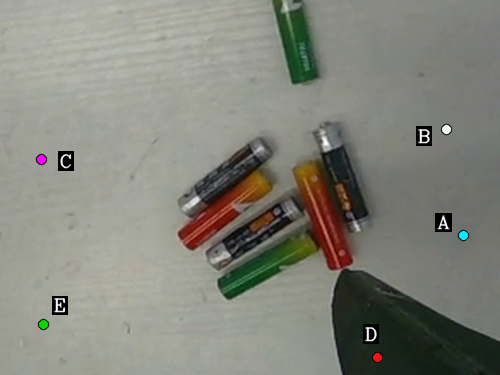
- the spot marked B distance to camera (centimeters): 26
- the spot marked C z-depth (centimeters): 28
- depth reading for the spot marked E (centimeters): 30
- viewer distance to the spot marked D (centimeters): 12
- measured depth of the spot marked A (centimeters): 26
